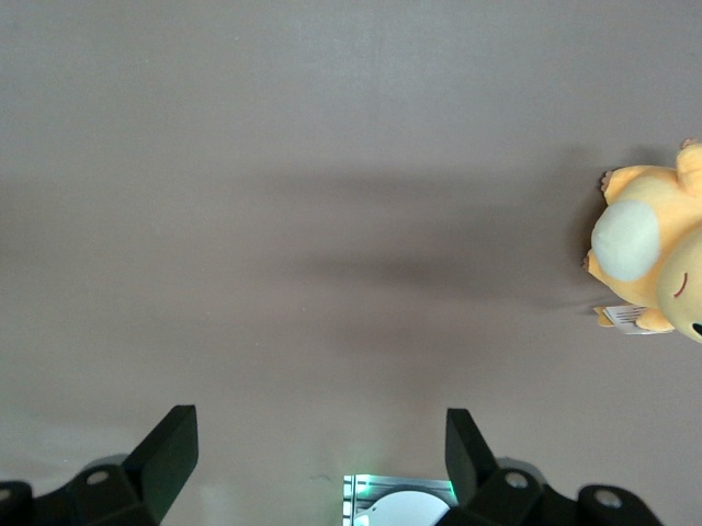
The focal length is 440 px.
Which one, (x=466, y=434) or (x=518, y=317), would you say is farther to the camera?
(x=518, y=317)

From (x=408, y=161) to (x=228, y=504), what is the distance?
0.63 meters

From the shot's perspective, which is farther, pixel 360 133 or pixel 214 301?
pixel 214 301

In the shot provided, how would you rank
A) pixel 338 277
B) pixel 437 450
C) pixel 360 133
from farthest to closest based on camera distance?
pixel 437 450
pixel 338 277
pixel 360 133

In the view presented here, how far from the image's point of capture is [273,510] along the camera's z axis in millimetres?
731

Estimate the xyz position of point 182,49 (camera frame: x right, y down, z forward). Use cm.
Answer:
(-18.4, -22.2, 46.2)

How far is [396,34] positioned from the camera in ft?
1.46

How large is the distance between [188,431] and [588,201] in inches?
19.89

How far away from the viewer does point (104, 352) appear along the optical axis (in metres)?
0.62

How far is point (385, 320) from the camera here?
58.0 cm

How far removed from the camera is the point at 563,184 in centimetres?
50.0

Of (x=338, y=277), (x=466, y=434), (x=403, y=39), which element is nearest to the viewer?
(x=466, y=434)

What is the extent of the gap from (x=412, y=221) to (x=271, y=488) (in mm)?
500

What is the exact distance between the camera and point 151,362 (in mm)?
625

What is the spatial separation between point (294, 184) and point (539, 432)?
499 mm

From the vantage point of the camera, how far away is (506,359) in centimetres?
59.5

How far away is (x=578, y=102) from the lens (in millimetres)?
465

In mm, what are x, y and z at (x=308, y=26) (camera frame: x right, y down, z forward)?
(-50, -238, 446)

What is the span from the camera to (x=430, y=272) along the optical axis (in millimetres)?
550

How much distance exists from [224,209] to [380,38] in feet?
0.86

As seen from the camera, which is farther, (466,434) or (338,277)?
(338,277)

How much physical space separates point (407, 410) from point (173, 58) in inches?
21.26

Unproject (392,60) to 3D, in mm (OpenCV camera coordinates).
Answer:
(36, -208, 456)
